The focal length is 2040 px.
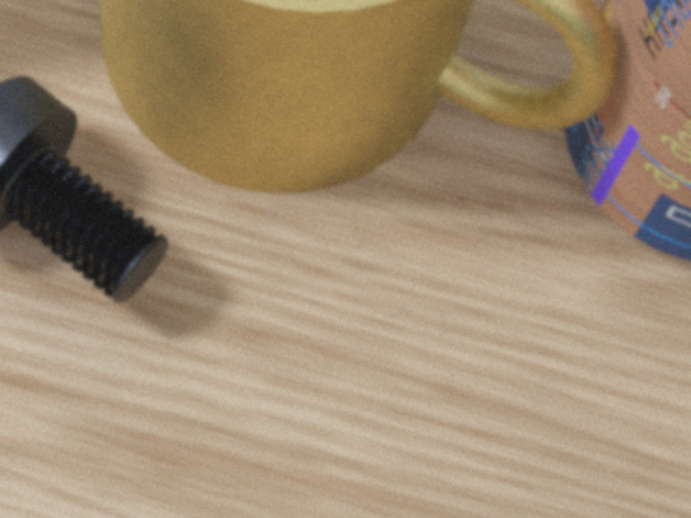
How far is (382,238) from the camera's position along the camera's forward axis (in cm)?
49.2

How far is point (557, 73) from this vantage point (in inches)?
20.21

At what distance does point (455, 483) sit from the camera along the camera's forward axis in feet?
1.546

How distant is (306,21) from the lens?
0.412 m

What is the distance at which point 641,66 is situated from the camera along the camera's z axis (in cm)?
44.1

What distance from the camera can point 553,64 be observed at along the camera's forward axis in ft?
1.687

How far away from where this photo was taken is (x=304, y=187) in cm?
49.1

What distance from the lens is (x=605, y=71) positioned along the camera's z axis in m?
0.444

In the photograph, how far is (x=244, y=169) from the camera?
1.580 feet
